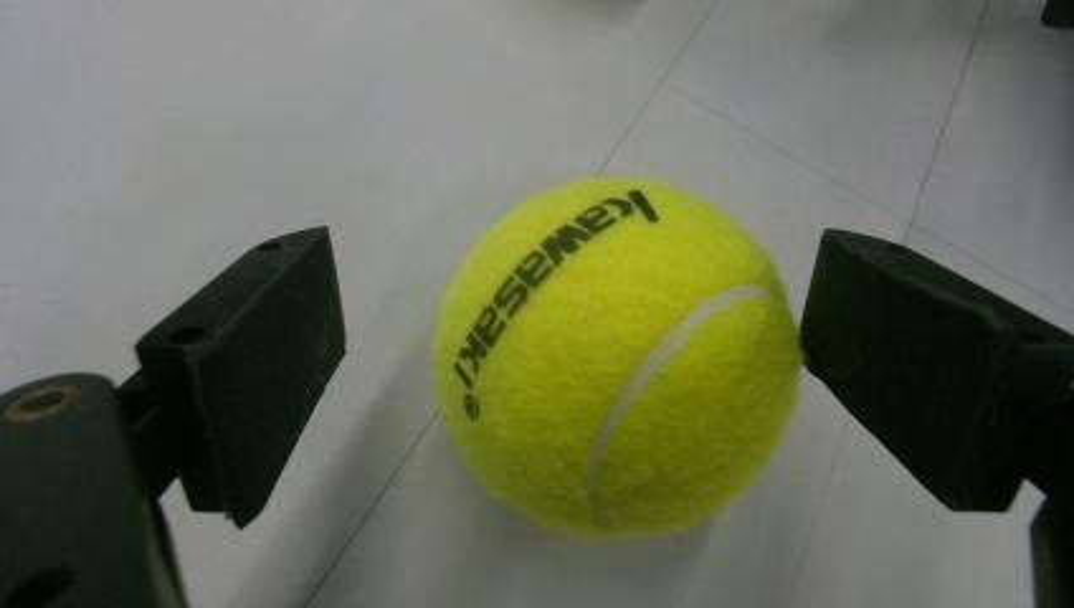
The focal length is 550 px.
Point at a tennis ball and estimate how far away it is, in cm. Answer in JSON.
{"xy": [616, 355], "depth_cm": 7.7}
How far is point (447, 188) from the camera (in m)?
0.155
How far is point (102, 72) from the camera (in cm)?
15.3
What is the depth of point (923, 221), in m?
0.177
